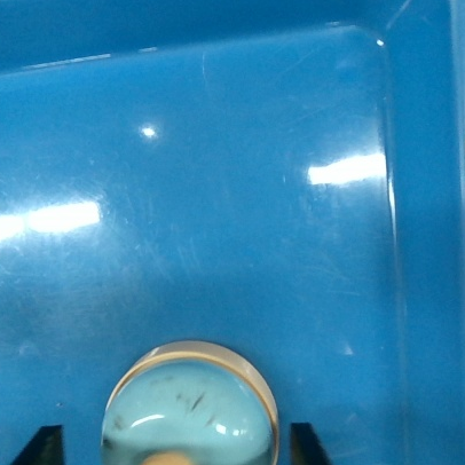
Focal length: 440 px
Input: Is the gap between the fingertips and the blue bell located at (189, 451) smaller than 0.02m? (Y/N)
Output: N
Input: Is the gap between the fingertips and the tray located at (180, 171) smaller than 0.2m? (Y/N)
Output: Y
